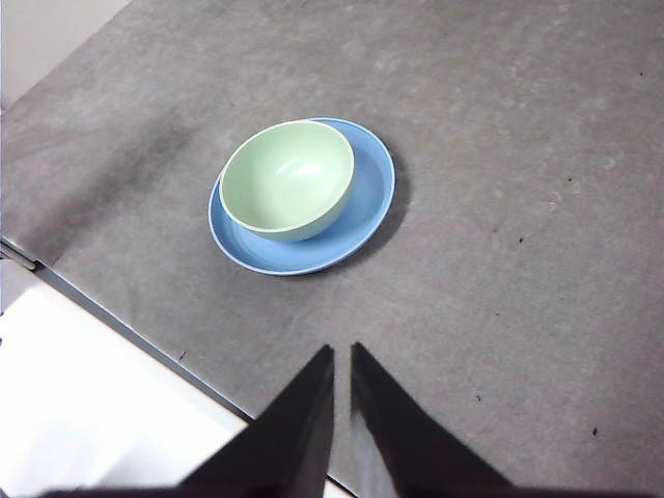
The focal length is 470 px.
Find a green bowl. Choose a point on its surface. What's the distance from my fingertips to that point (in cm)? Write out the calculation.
Where the fingertips would meet: pixel (344, 359), depth: about 12.3 cm
Green bowl: pixel (286, 181), depth: about 50.5 cm
Forward = object depth - fingertip depth = 50.5 - 12.3 = 38.2 cm
Right of the fingertips: about -5.9 cm
Down from the fingertips: about -10.2 cm
Total distance = sqrt(forward^2 + right^2 + down^2) = sqrt(38.2^2 + (-5.9)^2 + (-10.2)^2) = 40.0 cm
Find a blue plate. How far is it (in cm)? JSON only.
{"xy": [261, 254], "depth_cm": 47.2}
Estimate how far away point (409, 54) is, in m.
0.586
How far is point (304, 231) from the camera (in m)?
0.432
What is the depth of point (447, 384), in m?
0.374
